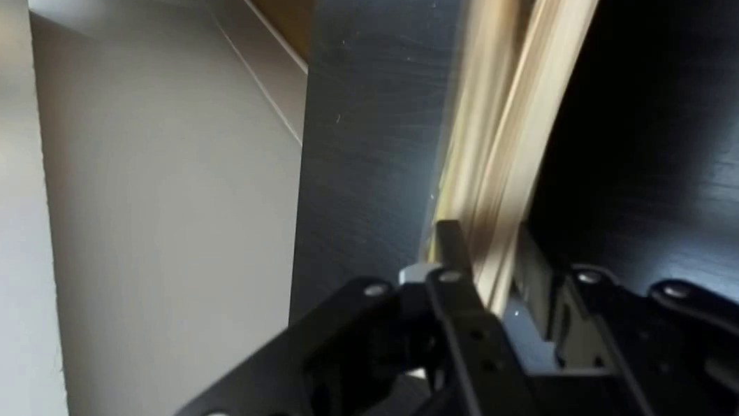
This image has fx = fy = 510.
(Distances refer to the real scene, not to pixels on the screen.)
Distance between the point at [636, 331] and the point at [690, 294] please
approximately 2.9 centimeters
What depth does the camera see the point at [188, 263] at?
approximately 65.0 centimeters
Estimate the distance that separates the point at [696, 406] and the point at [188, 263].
approximately 63.8 centimeters
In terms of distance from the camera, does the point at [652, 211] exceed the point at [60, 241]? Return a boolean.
false
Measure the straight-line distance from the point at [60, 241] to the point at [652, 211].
approximately 62.1 centimeters
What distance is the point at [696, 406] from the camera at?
approximately 7.5 centimeters
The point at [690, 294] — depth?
approximately 11.5 centimeters
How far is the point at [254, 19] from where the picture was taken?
approximately 164.4 centimeters
